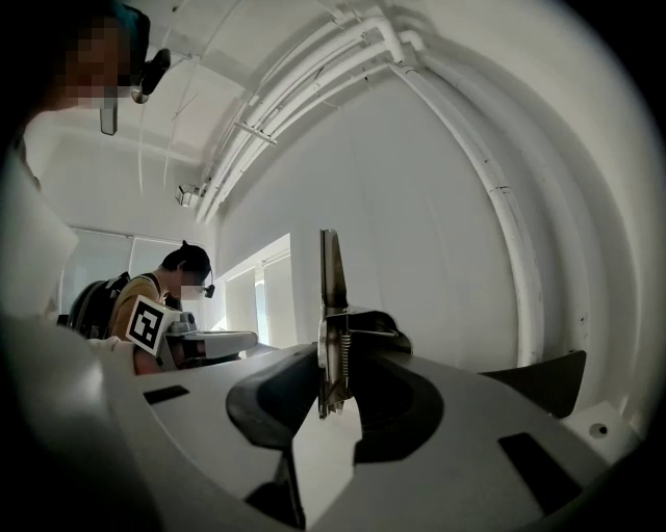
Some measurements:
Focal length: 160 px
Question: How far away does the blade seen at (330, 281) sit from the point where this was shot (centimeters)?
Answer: Estimated at 12.2 cm.

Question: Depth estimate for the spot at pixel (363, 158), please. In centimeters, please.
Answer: Around 60.9 cm.

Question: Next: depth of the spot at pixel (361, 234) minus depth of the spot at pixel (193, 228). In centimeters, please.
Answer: -105.7 cm.

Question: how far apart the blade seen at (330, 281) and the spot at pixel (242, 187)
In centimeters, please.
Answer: roughly 184.2 cm

